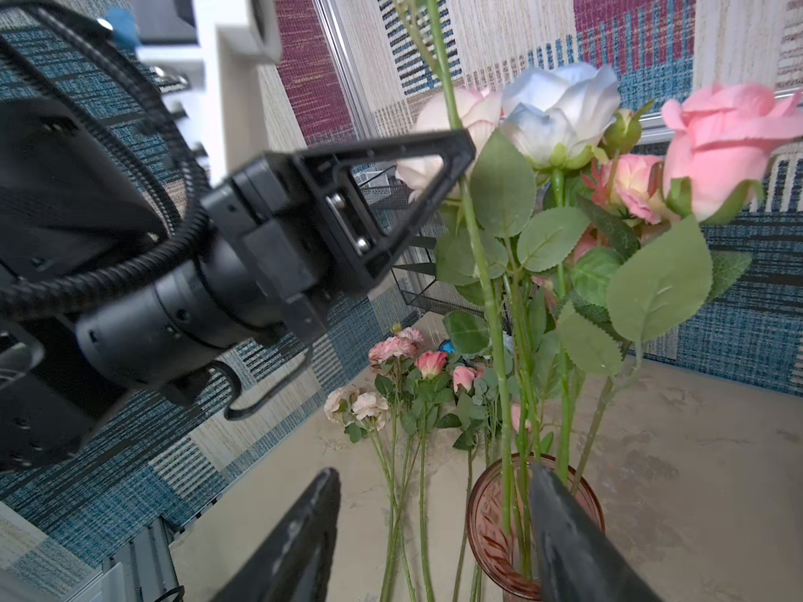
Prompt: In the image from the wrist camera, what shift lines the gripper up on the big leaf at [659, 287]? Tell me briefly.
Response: Roughly 11.7 cm right and 1.3 cm up.

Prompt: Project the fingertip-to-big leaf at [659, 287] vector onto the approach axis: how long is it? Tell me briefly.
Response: Roughly 10.1 cm ahead of the tips.

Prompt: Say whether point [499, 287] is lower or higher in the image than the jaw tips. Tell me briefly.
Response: Point [499, 287] is higher in the image.

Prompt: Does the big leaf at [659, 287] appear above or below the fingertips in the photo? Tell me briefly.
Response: In the photo, the big leaf at [659, 287] is above the fingertips.

